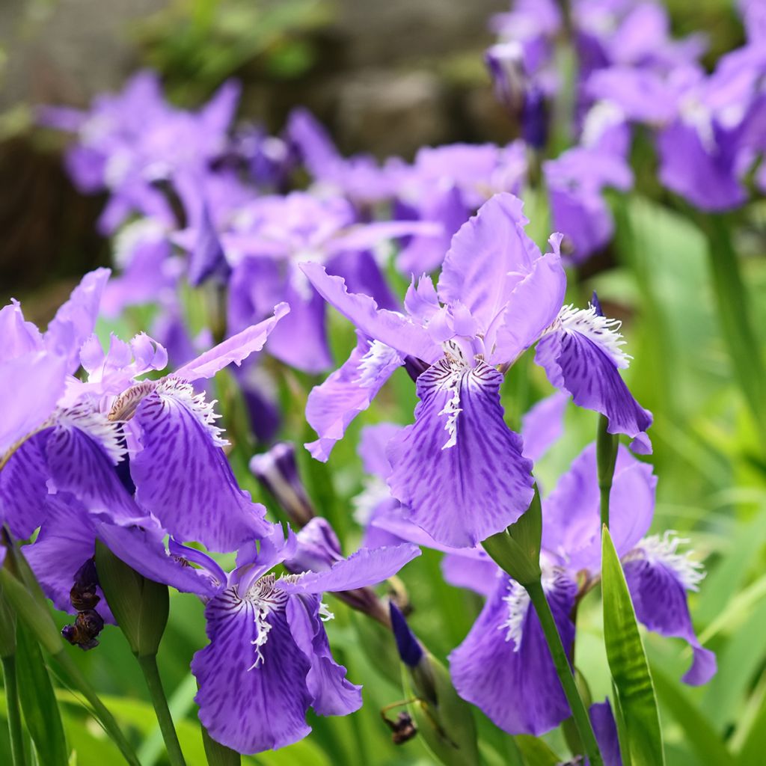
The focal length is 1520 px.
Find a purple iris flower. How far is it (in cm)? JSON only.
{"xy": [465, 375], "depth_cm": 40.1}
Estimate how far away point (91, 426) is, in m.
0.382
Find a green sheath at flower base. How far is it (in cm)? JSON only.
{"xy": [132, 602], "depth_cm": 39.4}
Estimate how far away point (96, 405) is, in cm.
39.6
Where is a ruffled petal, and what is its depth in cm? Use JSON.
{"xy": [459, 458], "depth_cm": 38.3}
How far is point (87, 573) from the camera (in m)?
0.408
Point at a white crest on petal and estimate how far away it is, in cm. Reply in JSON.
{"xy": [262, 611], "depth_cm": 40.4}
